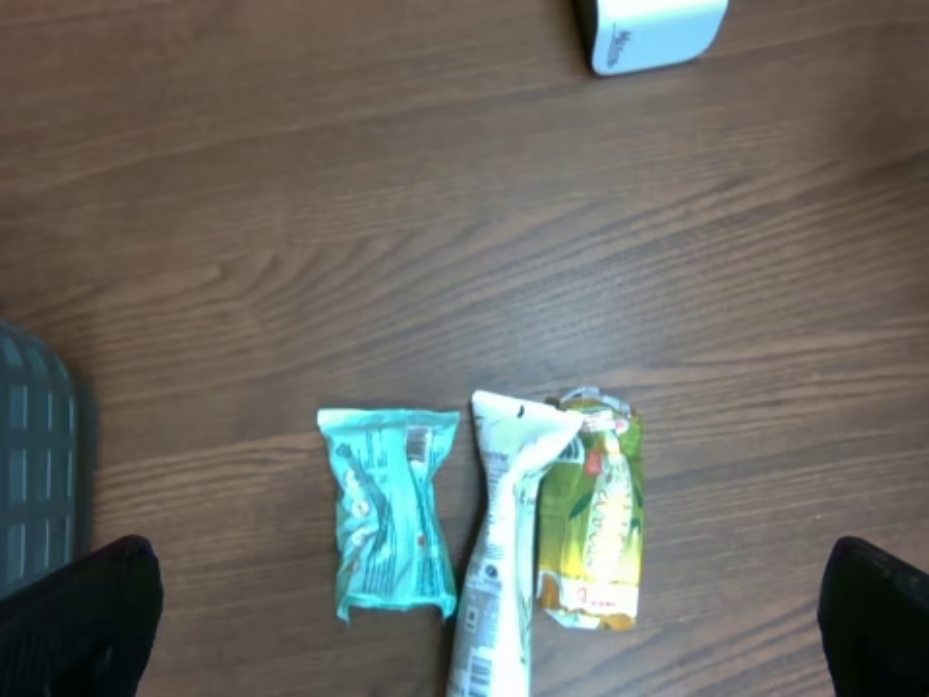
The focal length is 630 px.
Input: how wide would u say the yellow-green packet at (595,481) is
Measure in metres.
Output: about 0.061 metres
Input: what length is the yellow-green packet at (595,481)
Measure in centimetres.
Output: about 13.8 centimetres
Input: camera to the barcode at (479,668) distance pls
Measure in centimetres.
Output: about 34.2 centimetres
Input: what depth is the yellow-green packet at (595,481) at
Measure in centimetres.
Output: about 36.5 centimetres
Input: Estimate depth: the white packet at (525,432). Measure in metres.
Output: about 0.363 metres
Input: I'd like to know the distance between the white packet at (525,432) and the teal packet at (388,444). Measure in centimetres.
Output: about 8.4 centimetres
